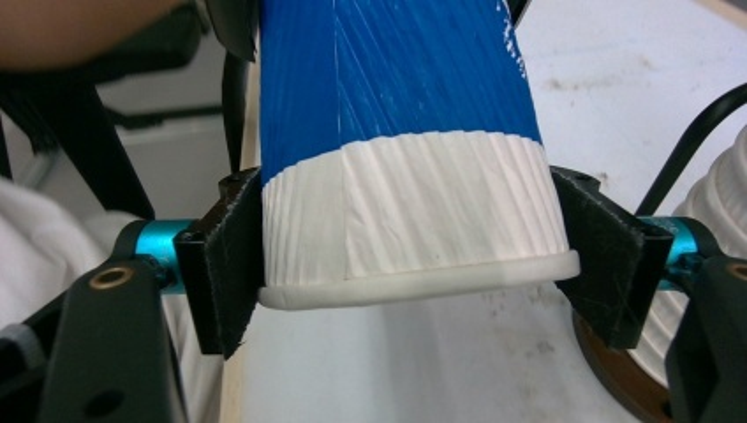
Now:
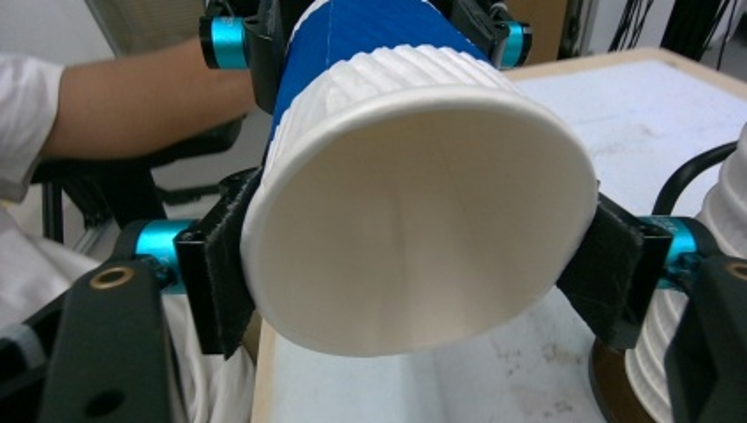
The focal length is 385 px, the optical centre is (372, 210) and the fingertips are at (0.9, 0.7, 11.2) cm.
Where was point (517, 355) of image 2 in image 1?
[501, 296]
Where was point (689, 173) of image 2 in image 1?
[725, 108]
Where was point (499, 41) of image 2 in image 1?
out of view
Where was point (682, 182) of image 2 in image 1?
[715, 118]
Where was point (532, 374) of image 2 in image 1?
[516, 315]
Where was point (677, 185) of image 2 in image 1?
[708, 122]
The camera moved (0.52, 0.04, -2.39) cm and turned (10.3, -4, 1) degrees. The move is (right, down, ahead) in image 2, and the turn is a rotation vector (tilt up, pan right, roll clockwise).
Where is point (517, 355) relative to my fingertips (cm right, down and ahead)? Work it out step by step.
Same point in image 1: (501, 296)
Lens distortion: small
Without the rotation = (501, 296) rotated by (-10.3, 4, -1) degrees = (543, 373)
Shift in x = 543 - 517 = 26 px
Pixels from centre = 543 - 372 = 171 px
Depth = (focal length * move right - pixels from centre * move ahead) / shift = (385 * 0.52 - 171 * (-2.39)) / 26 = (200.2 - (-408.69)) / 26 = 608.89 / 26 = 23.4 cm
Right of the camera = (x - centre x) * depth / focal length = (517 - 372) * 23.4 / 385 = 8.8 cm
Down from the camera = (y - centre y) * depth / focal length = (355 - 210) * 23.4 / 385 = 8.8 cm
From the fingertips = (right, down, depth) - fingertips = (8.8, 8.8, 23.4) - (0.9, 0.7, 11.2) = (7.9, 8.1, 12.2) cm
Would closing now pinch that exact spot? no
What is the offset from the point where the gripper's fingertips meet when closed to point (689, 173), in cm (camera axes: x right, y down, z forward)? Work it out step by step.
Same point in image 1: (725, 108)
Lens distortion: small
Without the rotation = (725, 108) rotated by (-10.3, 4, -1) degrees = (763, 168)
Shift in x = 763 - 689 = 74 px
Pixels from centre = 763 - 372 = 391 px
Depth = (focal length * move right - pixels from centre * move ahead) / shift = (385 * 0.52 - 391 * (-2.39)) / 74 = (200.2 - (-934.49)) / 74 = 1134.69 / 74 = 15.3 cm
Right of the camera ~ 12.8 cm
Down from the camera ~ -1.5 cm
From the fingertips = (right, down, depth) - fingertips = (12.8, -1.5, 15.3) - (0.9, 0.7, 11.2) = (11.9, -2.2, 4.1) cm
Would closing now pinch that exact spot? no
